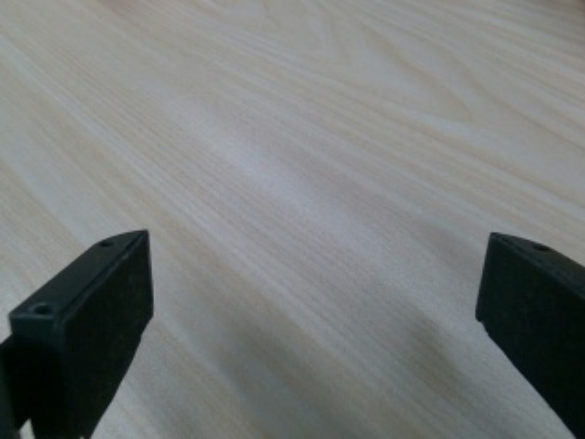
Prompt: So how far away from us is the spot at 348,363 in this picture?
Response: The depth is 11.8 cm.

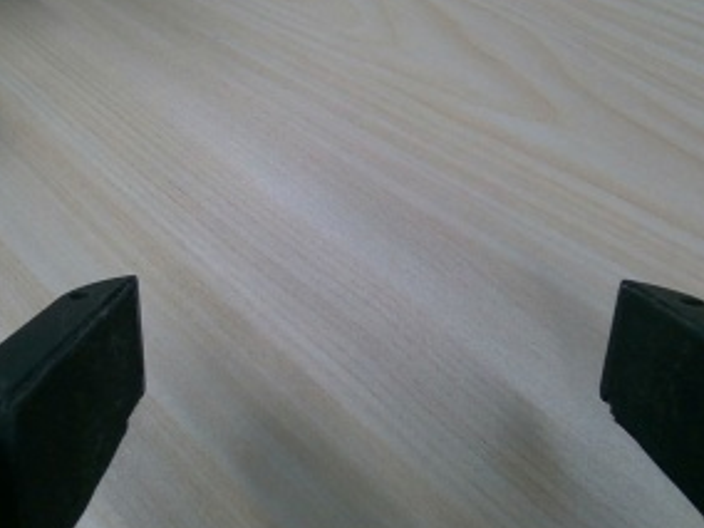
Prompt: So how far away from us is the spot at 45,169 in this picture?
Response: The depth is 15.3 cm.

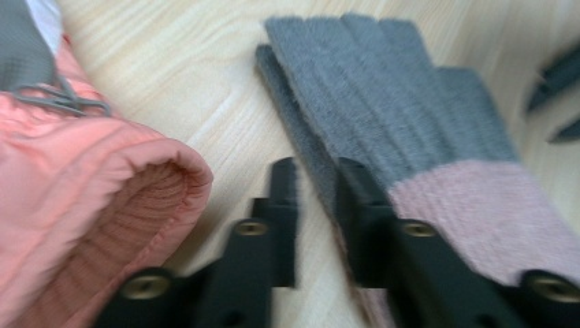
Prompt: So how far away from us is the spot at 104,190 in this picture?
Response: The depth is 7.7 cm.

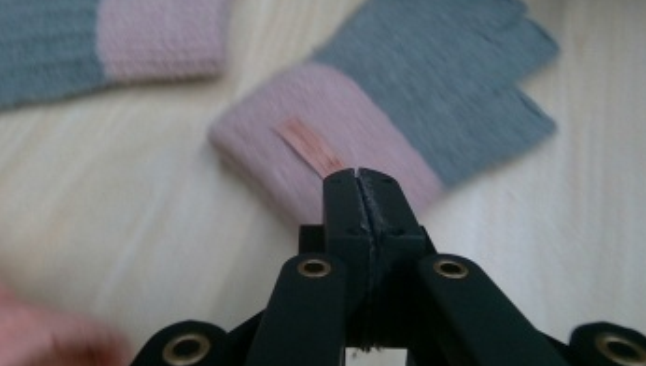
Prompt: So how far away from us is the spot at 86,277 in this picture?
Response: The depth is 14.1 cm.

